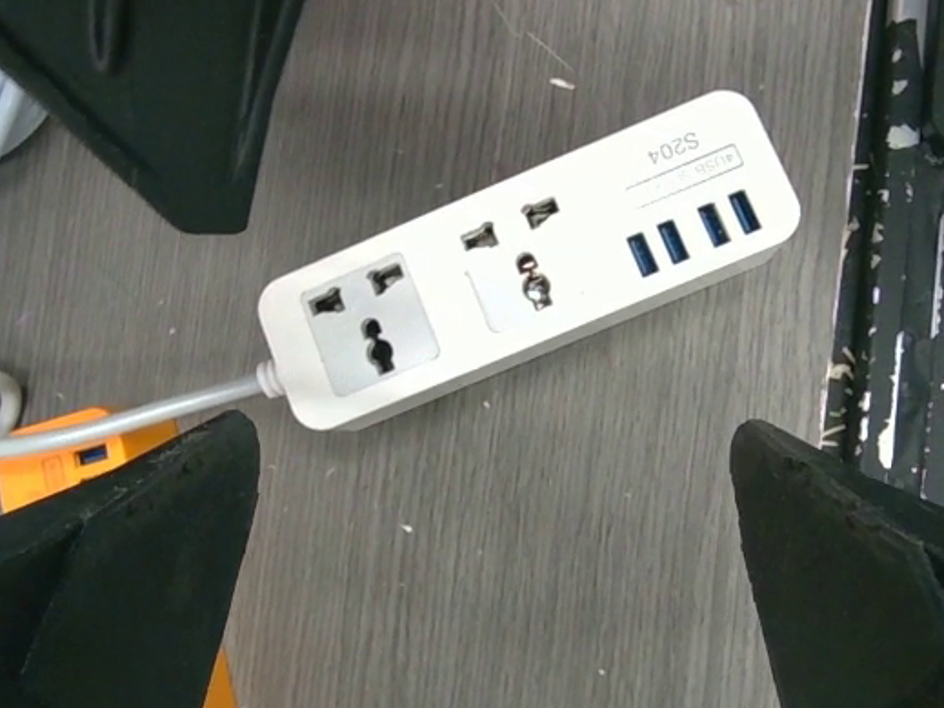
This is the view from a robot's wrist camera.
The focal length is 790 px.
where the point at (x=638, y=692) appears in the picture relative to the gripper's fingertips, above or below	Below.
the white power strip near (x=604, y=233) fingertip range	95 mm.
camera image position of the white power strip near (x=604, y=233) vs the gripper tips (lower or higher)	Higher.
